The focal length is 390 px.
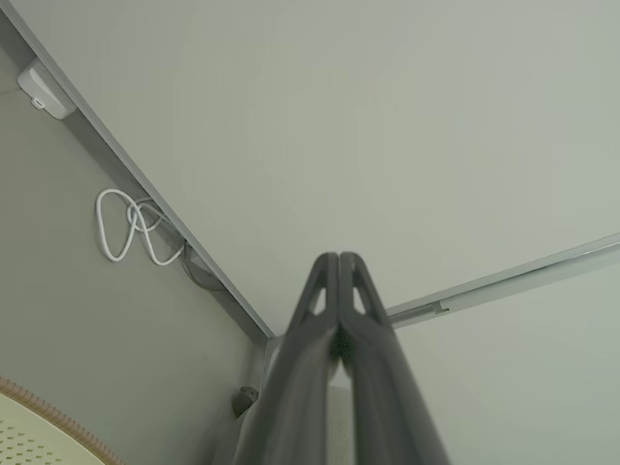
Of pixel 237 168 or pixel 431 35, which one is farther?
pixel 237 168

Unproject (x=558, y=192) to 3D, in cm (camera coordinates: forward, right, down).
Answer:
(69.7, 48.3, -7.8)

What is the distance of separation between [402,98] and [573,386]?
0.940m

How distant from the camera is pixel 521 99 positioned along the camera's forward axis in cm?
61.6

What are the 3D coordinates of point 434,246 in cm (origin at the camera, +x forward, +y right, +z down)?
(79.0, 26.6, 2.9)

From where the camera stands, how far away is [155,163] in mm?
750

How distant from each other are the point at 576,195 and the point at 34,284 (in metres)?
0.935

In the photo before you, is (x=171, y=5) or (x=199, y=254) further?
(x=199, y=254)

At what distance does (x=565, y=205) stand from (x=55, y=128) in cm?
96.5

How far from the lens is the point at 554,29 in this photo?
55.6cm

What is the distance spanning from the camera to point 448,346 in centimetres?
94.1

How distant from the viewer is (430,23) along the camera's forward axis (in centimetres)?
57.4

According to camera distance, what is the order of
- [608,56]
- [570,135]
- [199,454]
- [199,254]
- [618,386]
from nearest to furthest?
[608,56], [570,135], [199,454], [199,254], [618,386]

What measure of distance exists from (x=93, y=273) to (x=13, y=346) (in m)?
0.172

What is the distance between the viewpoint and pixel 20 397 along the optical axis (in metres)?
0.372

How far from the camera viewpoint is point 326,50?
2.011 ft

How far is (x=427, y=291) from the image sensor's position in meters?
0.857

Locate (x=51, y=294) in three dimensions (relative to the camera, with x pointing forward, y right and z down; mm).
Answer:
(601, -382, 93)

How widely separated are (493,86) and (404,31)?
0.573 ft

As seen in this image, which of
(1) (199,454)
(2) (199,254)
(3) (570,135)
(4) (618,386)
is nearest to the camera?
(3) (570,135)

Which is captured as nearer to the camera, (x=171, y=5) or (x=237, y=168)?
(x=171, y=5)

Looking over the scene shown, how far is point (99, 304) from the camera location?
0.666 metres

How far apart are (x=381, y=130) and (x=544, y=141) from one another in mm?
297
